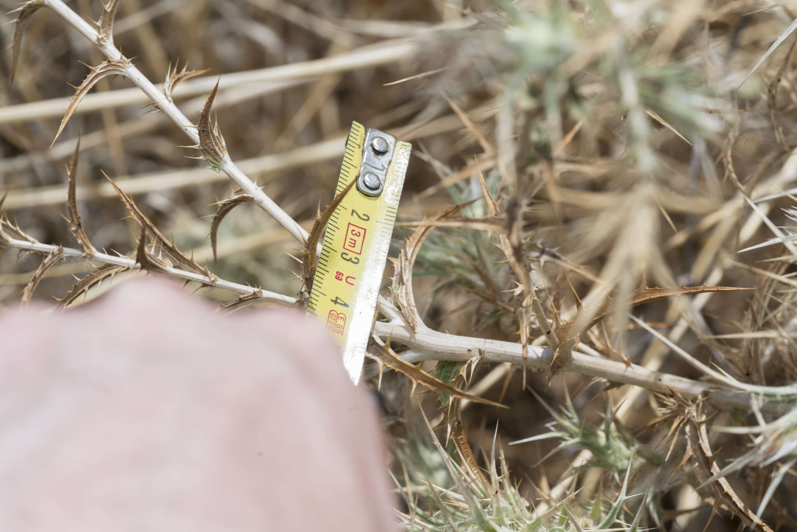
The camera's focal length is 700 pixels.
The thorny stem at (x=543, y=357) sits sixteen centimetres from the camera.
